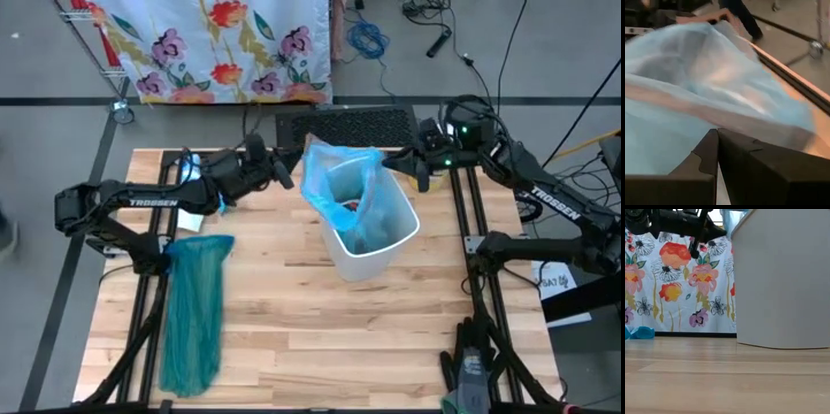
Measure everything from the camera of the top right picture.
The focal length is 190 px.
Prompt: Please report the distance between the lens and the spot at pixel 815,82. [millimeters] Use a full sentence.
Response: In this image, the depth of the spot at pixel 815,82 is roughly 1669 mm.

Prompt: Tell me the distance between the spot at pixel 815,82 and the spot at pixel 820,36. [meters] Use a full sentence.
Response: Measured point to point, the spot at pixel 815,82 and the spot at pixel 820,36 are 0.430 m apart.

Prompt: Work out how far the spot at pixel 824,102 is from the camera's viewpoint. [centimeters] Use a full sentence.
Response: The distance from the camera to the spot at pixel 824,102 is 49.5 cm.

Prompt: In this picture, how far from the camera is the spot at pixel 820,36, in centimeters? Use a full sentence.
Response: The spot at pixel 820,36 sits 175.6 cm from the camera.

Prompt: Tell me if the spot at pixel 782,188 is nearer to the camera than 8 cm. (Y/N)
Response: Y

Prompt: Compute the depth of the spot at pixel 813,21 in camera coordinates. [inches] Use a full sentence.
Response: The spot at pixel 813,21 sits 92.3 in from the camera.

